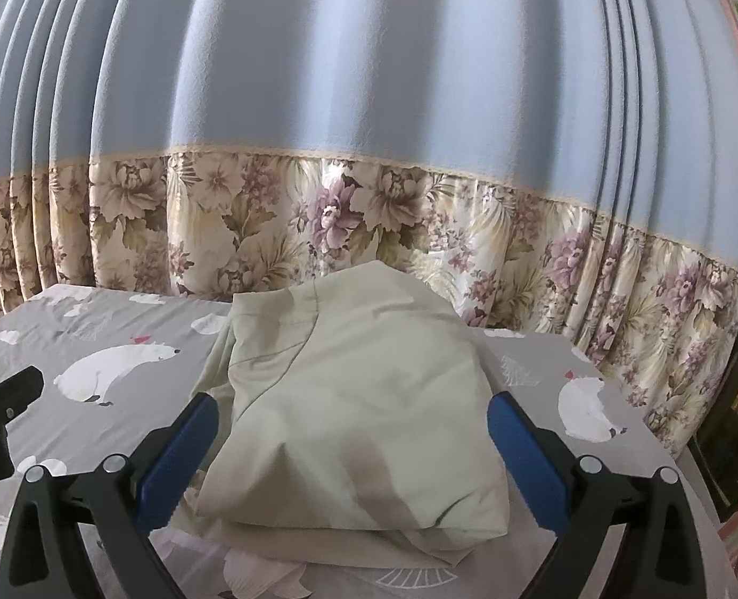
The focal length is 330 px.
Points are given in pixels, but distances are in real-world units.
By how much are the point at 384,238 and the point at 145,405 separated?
0.467 metres

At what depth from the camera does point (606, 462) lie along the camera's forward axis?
0.253 metres

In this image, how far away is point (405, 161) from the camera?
53.7cm

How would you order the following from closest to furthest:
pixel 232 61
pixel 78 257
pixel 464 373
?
pixel 464 373, pixel 232 61, pixel 78 257

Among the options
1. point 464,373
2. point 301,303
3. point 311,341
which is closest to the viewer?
point 464,373

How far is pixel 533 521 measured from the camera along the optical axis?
19.7cm

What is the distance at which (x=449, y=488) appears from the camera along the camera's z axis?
0.486 ft

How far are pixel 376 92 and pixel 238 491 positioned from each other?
536 mm

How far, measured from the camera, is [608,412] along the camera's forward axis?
0.334 m

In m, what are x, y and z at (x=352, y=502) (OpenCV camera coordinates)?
(-0.008, 0.107, 0.150)

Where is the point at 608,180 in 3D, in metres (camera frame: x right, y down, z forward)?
(0.453, -0.224, 0.467)

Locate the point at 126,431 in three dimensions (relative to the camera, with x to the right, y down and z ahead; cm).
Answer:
(-22.2, 12.2, 22.3)

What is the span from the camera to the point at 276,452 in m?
0.160

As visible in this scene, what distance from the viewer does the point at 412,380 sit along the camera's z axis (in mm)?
228

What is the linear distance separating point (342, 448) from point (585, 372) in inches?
17.25

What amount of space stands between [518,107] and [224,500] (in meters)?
0.612

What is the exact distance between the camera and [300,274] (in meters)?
0.606

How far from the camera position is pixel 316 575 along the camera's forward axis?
152 mm

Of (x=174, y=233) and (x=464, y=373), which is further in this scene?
(x=174, y=233)

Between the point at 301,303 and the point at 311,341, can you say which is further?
the point at 301,303

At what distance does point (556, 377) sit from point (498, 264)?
0.224 m

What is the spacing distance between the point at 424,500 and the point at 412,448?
1.27 inches

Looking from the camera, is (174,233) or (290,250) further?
(290,250)
